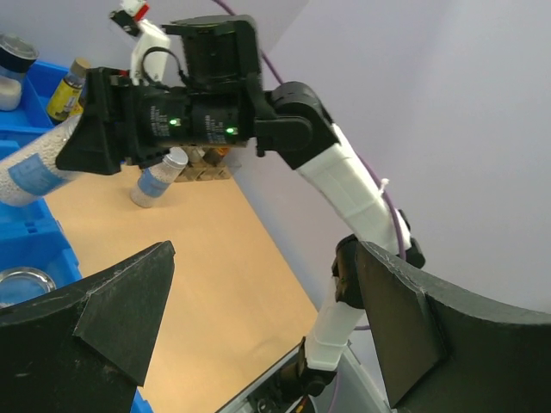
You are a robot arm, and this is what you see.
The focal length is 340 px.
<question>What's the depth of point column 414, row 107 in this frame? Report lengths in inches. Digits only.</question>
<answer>30.7</answer>
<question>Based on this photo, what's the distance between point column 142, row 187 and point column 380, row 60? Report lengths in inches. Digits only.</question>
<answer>24.7</answer>
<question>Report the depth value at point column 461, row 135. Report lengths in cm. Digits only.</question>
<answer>73.0</answer>
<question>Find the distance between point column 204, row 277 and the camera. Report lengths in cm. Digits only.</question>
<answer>72.2</answer>
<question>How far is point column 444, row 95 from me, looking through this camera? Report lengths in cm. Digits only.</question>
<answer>74.3</answer>
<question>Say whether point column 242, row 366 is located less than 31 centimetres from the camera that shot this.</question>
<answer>No.</answer>
